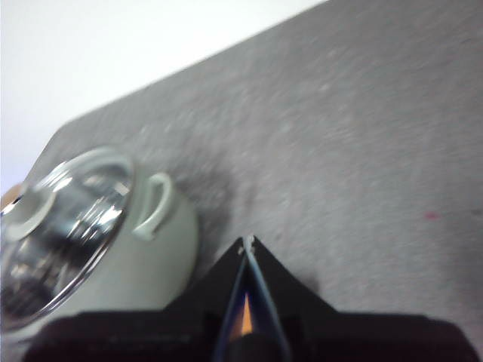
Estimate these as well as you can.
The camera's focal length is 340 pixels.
I'd like the distance from the camera to the lid. Measure in meters. Roughly is fine. -> 0.47 m
quick check: the lid left or right of the tool tip -> left
